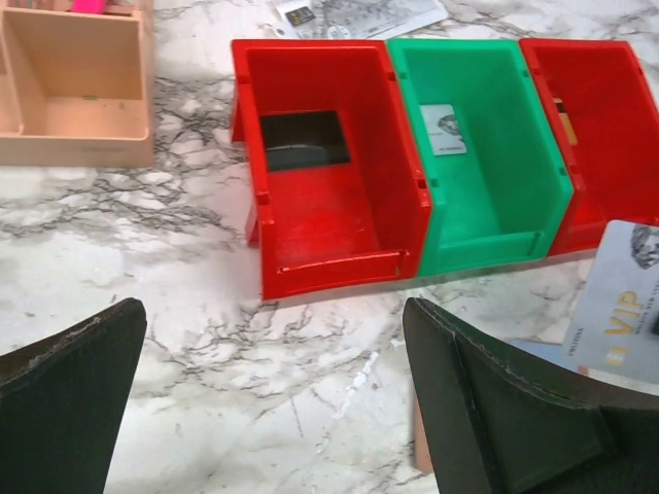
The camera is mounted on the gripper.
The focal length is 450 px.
[request] Suppose you stand behind the camera facing the same way. Which shoulder, left or right, is the thin card at pixel <658, 265> closer to?
[reply] Right
[request] Pushing the green bin at pixel <494, 169> from its right side in the image, would it travel toward the middle or the edge of the photo?
[reply] The middle
[request] If someone accidentally deleted half the image and the thin card at pixel <658, 265> vanished, which half went, left or right?
[reply] Right
